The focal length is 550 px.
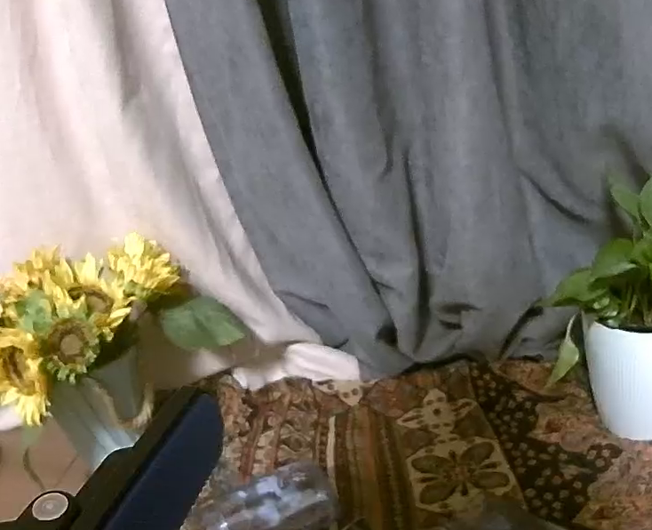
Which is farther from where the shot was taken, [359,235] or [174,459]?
[359,235]

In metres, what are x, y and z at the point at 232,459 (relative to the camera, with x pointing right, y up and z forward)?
(-0.120, -0.231, 0.625)

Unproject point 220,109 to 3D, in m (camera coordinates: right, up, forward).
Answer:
(-0.120, 0.165, 0.576)

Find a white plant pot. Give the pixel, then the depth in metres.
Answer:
[648, 377], 0.449 metres

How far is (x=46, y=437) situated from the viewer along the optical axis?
2.357ft

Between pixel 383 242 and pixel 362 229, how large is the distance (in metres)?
0.027

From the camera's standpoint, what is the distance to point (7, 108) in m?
0.578

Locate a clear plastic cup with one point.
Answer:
(269, 508)

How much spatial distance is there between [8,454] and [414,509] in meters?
0.592

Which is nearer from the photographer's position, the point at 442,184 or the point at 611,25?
the point at 611,25

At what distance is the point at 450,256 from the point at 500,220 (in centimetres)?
6.5

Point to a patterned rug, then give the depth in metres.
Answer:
[440, 457], 0.563 metres

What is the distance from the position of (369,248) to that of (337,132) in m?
0.135

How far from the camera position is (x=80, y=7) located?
51.7cm

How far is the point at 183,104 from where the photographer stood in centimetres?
63.4

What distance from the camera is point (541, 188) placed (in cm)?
59.4

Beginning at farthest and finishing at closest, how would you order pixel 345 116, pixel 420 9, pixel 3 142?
pixel 3 142, pixel 345 116, pixel 420 9

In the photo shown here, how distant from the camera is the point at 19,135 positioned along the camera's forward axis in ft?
1.938

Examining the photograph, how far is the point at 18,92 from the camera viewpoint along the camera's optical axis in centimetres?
57.3

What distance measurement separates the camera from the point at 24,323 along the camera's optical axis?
18.62 inches

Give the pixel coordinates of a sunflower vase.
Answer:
(100, 413)
